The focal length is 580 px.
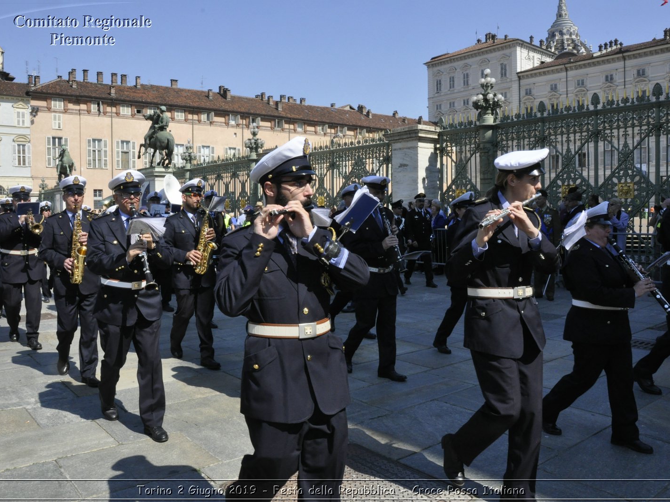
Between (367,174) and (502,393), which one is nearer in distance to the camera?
(502,393)

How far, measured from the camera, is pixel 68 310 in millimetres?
6638

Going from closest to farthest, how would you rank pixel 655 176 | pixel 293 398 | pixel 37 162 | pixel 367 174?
pixel 293 398 < pixel 655 176 < pixel 367 174 < pixel 37 162

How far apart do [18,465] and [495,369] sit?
338 cm

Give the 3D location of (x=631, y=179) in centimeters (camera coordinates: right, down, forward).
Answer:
(602, -145, 1190)

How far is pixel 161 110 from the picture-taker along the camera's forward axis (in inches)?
866

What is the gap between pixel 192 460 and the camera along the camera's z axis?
417cm

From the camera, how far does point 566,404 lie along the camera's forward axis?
448cm

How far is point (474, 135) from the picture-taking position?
566 inches

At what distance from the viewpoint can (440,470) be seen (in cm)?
398

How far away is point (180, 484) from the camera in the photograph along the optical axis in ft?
12.5

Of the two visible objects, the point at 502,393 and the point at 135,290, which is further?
the point at 135,290

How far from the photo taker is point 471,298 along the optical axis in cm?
368

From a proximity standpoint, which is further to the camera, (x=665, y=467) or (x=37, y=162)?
(x=37, y=162)

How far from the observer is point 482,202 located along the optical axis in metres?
3.76

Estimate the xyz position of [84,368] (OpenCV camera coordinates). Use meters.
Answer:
(-2.69, 1.26, 6.27)

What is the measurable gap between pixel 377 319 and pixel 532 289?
9.90 feet

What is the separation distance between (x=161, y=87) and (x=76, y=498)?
55393 mm

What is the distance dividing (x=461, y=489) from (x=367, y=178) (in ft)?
13.9

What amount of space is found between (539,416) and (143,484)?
8.26 feet

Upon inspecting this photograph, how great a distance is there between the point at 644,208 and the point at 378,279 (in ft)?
26.6

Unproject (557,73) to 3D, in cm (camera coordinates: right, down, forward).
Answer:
(1681, -1345, 4432)

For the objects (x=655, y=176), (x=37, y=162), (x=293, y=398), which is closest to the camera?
(x=293, y=398)
